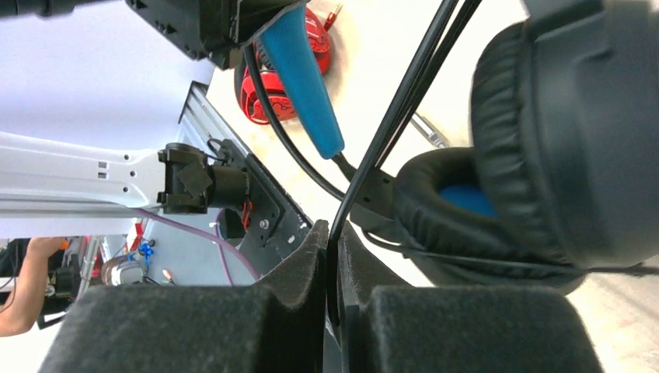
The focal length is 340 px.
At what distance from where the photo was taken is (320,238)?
11.9cm

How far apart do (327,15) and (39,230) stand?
0.764m

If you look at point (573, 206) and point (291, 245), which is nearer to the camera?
point (573, 206)

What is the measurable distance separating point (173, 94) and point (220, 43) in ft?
2.047

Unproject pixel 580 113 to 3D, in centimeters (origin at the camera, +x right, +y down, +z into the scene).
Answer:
(7.2, -2.3, 9.8)

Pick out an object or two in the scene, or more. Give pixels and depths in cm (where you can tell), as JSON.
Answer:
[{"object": "ear cup", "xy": [544, 155], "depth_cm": 10.4}, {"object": "thin black cable", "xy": [388, 124]}]

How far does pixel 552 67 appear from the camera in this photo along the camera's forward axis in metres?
0.102

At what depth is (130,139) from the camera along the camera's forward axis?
26.47 inches

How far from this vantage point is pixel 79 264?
4.547 feet

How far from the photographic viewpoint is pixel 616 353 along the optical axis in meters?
0.222

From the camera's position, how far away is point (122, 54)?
1.882 feet

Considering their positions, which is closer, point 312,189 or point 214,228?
point 312,189

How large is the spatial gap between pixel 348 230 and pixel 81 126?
0.678 meters

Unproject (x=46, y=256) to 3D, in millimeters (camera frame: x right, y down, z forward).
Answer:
(-1130, 249, 1300)

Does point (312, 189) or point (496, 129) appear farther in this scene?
point (312, 189)

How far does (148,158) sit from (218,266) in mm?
252

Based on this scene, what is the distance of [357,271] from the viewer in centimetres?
8.8

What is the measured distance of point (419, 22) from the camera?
33.6 centimetres
